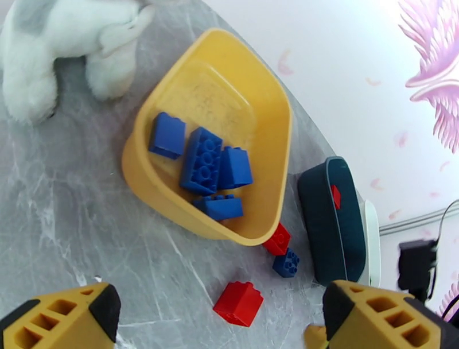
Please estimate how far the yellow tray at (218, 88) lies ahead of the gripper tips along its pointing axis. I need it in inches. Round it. roughly 11 inches
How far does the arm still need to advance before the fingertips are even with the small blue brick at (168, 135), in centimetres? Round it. roughly 16 centimetres
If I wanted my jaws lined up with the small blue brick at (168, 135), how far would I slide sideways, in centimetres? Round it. left 5 centimetres
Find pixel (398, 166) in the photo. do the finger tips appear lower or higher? lower
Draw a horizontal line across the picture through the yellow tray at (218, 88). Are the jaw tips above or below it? below
